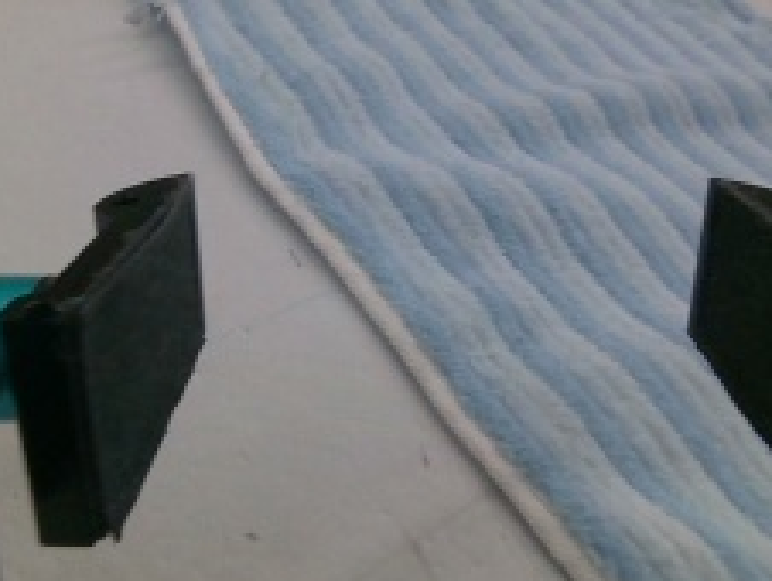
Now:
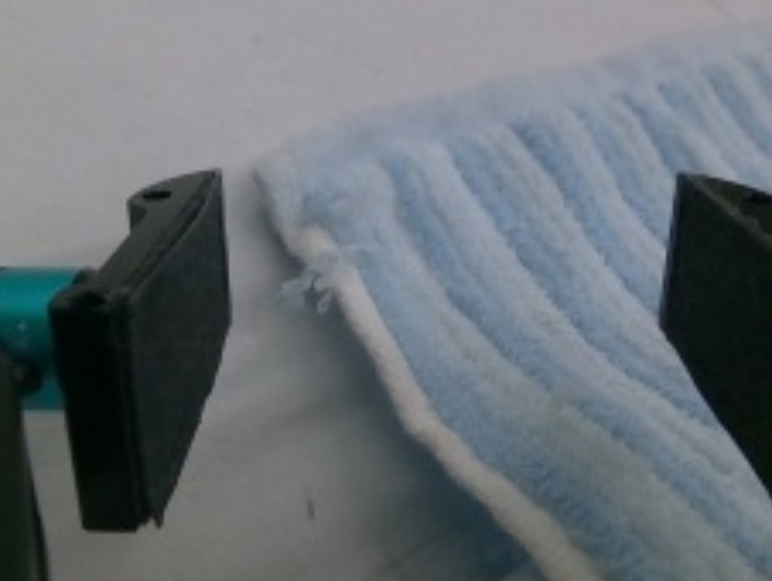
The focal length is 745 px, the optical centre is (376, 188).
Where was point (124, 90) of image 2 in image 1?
[249, 193]
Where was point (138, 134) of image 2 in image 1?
[264, 224]
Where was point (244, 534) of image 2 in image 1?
[381, 483]
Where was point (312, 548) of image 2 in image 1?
[428, 490]
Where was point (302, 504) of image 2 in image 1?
[417, 462]
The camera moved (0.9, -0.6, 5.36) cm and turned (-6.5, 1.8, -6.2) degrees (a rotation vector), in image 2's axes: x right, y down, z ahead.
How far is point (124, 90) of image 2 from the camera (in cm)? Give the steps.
Match in image 1: (249, 193)
Lens distortion: small
Without the rotation = (249, 193) rotated by (6.5, -1.8, 6.2) degrees = (229, 93)
Parallax in x = 229 − 124 = 105 px
Pixels from centre = 229 − 376 = -147 px
Depth = (focal length × move right − pixels from centre × move ahead) ÷ parallax = (745 × 0.9 − (-147) × 5.36) ÷ 105 = (670.5 − (-787.92)) ÷ 105 = 1458.42 ÷ 105 = 13.9 cm
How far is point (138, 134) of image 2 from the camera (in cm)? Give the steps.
Match in image 1: (264, 224)
Lens distortion: small
Without the rotation = (264, 224) rotated by (6.5, -1.8, 6.2) degrees = (241, 126)
Parallax in x = 241 − 138 = 103 px
Pixels from centre = 241 − 376 = -135 px
Depth = (focal length × move right − pixels from centre × move ahead) ÷ parallax = (745 × 0.9 − (-135) × 5.36) ÷ 103 = (670.5 − (-723.6)) ÷ 103 = 1394.1 ÷ 103 = 13.5 cm
